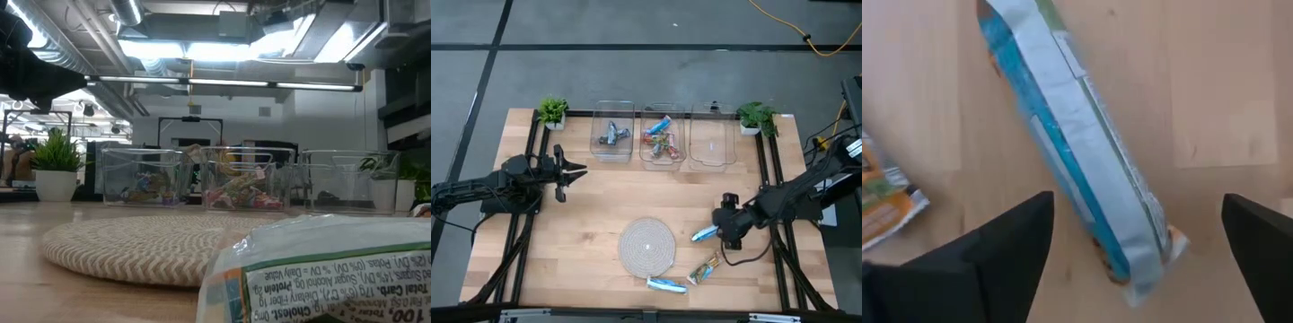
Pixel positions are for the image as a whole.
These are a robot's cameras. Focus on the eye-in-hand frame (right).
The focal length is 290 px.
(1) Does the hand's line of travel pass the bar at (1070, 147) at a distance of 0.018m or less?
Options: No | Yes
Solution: No
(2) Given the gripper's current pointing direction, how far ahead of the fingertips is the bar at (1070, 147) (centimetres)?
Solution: 0.6cm
